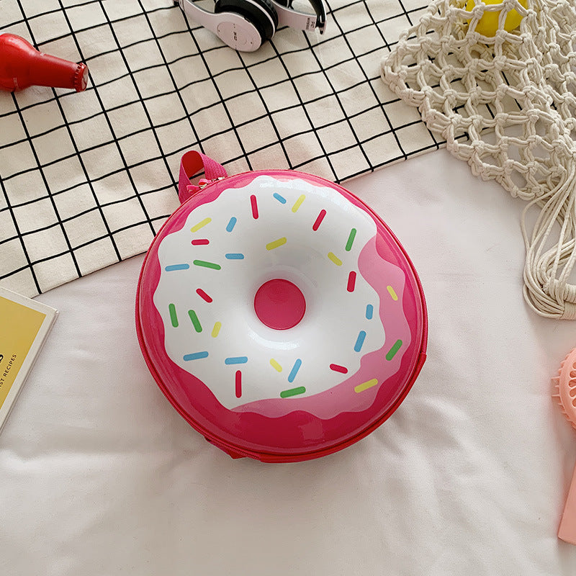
<question>For this photo, is the surface at (320, 382) or the surface at (197, 117) closer to the camera?</question>
<answer>The surface at (320, 382).</answer>
<question>Where along the depth axis is the donut-shaped backpack located at (279, 313), counting from the camera?</question>
<answer>Around 77.5 centimeters.</answer>
<question>What's the spatial distance between the donut-shaped backpack located at (279, 313) and the backpack strap located at (193, 168)?</question>
<answer>Around 19.9 centimeters.</answer>
<question>If you measured straight from the surface at (197, 117) to the surface at (23, 417) with a ruler, what would you get?</question>
<answer>Around 35.5 centimeters.</answer>
<question>In three-dimensional space, how far apart are the surface at (320, 382) and the surface at (164, 489)?</question>
<answer>Around 19.6 centimeters.</answer>
<question>Given 210 centimeters, is the backpack strap located at (193, 168) nearer the camera than that? (Y/N)</question>
<answer>Y.</answer>
